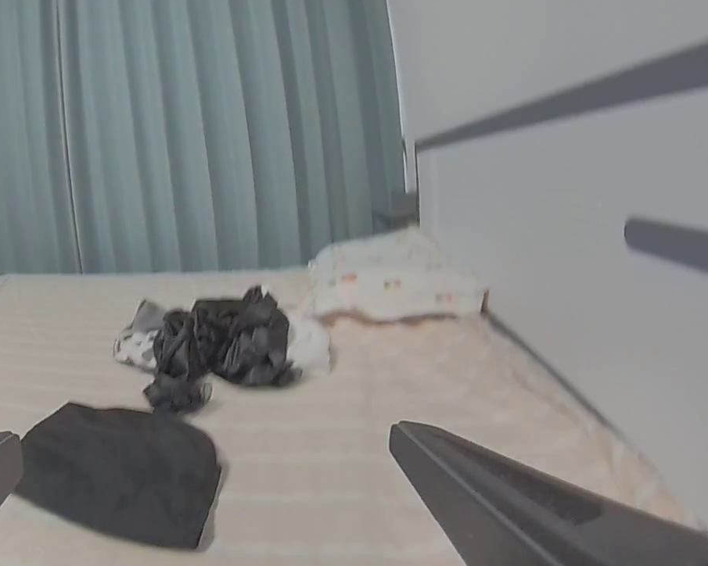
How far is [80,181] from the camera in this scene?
63.81 inches

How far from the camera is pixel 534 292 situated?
77.5 centimetres

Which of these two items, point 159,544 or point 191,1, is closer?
point 159,544

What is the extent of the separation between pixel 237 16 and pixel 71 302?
1481mm

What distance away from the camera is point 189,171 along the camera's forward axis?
1.724 m

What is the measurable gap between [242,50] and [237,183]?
2.066 ft

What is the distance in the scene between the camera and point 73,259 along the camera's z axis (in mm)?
1695

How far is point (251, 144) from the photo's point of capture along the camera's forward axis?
1.742 m

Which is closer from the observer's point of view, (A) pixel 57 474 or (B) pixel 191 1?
(A) pixel 57 474

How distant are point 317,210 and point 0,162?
1.735m

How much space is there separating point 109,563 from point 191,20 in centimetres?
202.1

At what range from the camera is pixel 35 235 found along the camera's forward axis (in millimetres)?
1637

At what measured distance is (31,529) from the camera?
274mm

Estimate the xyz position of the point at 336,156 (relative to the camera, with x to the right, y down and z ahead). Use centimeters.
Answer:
(-6.3, -56.6, 181.7)

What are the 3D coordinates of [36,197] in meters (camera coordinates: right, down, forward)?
(-1.597, -0.426, 1.598)

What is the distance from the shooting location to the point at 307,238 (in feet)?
6.188

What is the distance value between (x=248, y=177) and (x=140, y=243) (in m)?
0.627

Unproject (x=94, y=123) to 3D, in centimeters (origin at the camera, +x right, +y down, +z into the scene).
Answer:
(-121.8, -78.1, 157.8)

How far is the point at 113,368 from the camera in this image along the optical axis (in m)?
0.673

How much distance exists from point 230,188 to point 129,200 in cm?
51.0
